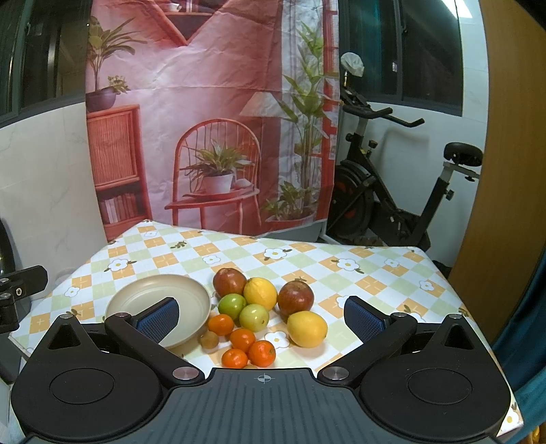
At what distance from the camera does the point at (407,213) appear? [centimeters] Just the number.
112.4

At what distance from the camera does the point at (375,227) appear? [centimeters] Just the number.
141.5

At what distance from the camera does the point at (383,51) appear? [centimeters] Just the number.
135.2

At what distance from the camera does the point at (183,342) appear? [centimeters] Just the number.
34.7

At what distance from the camera does the point at (436,213) appear? [centimeters] Just the number.
126.2

At what distance from the camera does the point at (240,344) appear? [centimeters] Just the number.
34.9

How far back from the lens is the point at (232,179)? [centimeters] Just the number.
113.6

How far is it from the point at (375,227) over to the point at (383,51)? [centimeters] Just the number.
134.2

